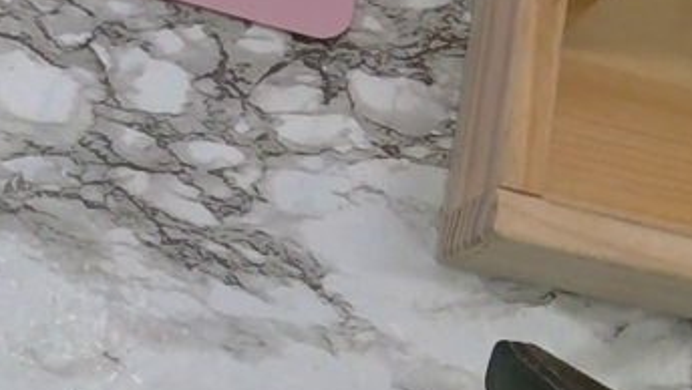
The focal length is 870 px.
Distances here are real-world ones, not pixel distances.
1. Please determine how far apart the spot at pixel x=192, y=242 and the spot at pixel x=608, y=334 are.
~16.3 cm
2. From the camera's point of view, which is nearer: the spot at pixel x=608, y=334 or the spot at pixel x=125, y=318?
the spot at pixel x=125, y=318
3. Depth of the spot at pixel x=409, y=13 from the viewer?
~35.3 cm
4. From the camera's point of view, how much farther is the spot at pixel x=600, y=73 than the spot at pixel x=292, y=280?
~4.9 cm
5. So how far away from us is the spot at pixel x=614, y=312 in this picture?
~34.3 cm
